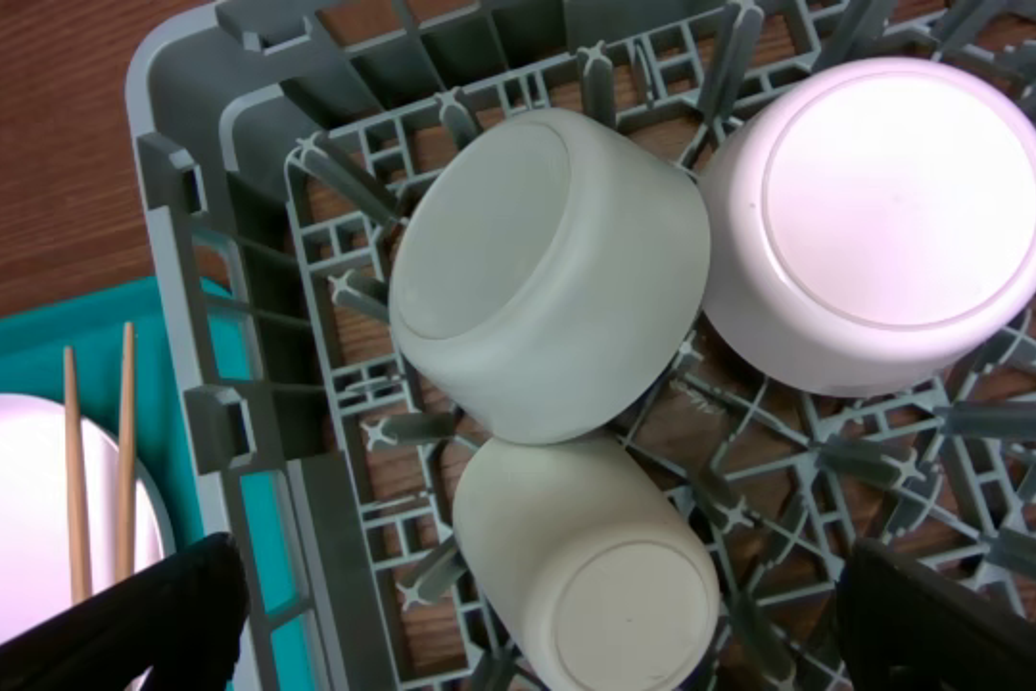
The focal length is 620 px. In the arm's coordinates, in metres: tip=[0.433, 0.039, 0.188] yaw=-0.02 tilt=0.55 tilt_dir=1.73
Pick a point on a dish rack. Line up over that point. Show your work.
Dish rack: pixel (307, 102)
Where the gripper would land: (572, 496)
Offset right in the image ≈ -0.122 m
Offset up in the image ≈ 0.162 m
Image right, in the arm's axes = (cos(yaw), sin(yaw)) = (cos(-0.02), sin(-0.02)) = (1.000, -0.020)
Image up, in the arm's axes = (-sin(yaw), cos(yaw)) = (0.020, 1.000)
Move = offset right × image right + offset up × image up = -0.122 × (1.000, -0.020) + 0.162 × (0.020, 1.000) = (-0.119, 0.164) m
Goal = tip + move = (0.433, 0.039) + (-0.119, 0.164) = (0.314, 0.203) m
Distance to move = √((-0.119)² + 0.164²) = 0.203 m
Already lined up (within 0.02 m)? 0.203 ≥ 0.02, so no
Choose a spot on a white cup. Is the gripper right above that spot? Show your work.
White cup: pixel (879, 189)
Where the gripper would land: (572, 496)
Offset right in the image ≈ 0.093 m
Offset up in the image ≈ 0.092 m
Image right, in the arm's axes = (cos(yaw), sin(yaw)) = (cos(-0.02), sin(-0.02)) = (1.000, -0.020)
Image up, in the arm's axes = (-sin(yaw), cos(yaw)) = (0.020, 1.000)
Move = offset right × image right + offset up × image up = 0.093 × (1.000, -0.020) + 0.092 × (0.020, 1.000) = (0.095, 0.090) m
Goal = tip + move = (0.433, 0.039) + (0.095, 0.090) = (0.528, 0.129) m
Distance to move = √(0.095² + 0.090²) = 0.131 m
Lined up (within 0.02 m)? 0.131 ≥ 0.02, so no
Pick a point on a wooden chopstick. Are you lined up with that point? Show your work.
Wooden chopstick: pixel (77, 492)
Where the gripper would land: (572, 496)
Offset right in the image ≈ -0.235 m
Offset up in the image ≈ -0.015 m
Image right, in the arm's axes = (cos(yaw), sin(yaw)) = (cos(-0.02), sin(-0.02)) = (1.000, -0.020)
Image up, in the arm's axes = (-sin(yaw), cos(yaw)) = (0.020, 1.000)
Move = offset right × image right + offset up × image up = -0.235 × (1.000, -0.020) + (-0.015) × (0.020, 1.000) = (-0.235, -0.010) m
Goal = tip + move = (0.433, 0.039) + (-0.235, -0.010) = (0.198, 0.029) m
Distance to move = √((-0.235)² + (-0.010)²) = 0.235 m
Lined up (within 0.02 m)? 0.235 ≥ 0.02, so no
